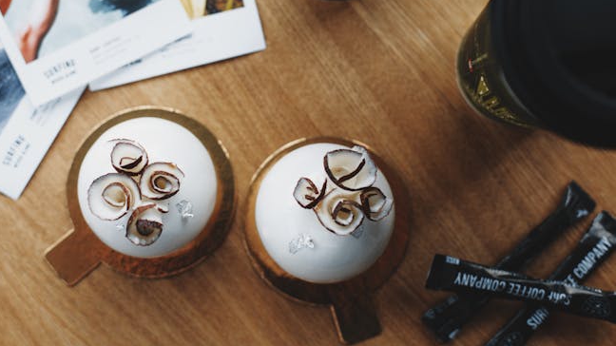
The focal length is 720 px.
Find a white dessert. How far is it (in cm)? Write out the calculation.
Position in the image: (325, 216)
Edge pixels: (300, 146), (349, 278)
Span in pixels = √((349 − 300)² + (278 − 146)²) = 141 px
Actual span ≈ 6.4 cm
Distance from the camera = focal length × actual span ÷ span in pixels = 720 × 6.4 ÷ 141 = 32.7 cm
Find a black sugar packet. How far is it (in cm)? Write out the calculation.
Position in the image: (514, 260)
Edge pixels: (433, 331), (587, 194)
Span in pixels = √((587 − 433)² + (331 − 194)²) = 206 px
Actual span ≈ 11.4 cm
Distance from the camera = focal length × actual span ÷ span in pixels = 720 × 11.4 ÷ 206 = 39.8 cm
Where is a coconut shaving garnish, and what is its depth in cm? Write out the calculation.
Position in the image: (136, 192)
Edge pixels: (125, 139), (145, 245)
Span in pixels = √((145 − 125)² + (245 − 139)²) = 108 px
Actual span ≈ 4.7 cm
Distance from the camera = focal length × actual span ÷ span in pixels = 720 × 4.7 ÷ 108 = 31.3 cm
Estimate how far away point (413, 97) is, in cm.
40.8
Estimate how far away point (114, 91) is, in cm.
40.7
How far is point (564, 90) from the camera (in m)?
0.295
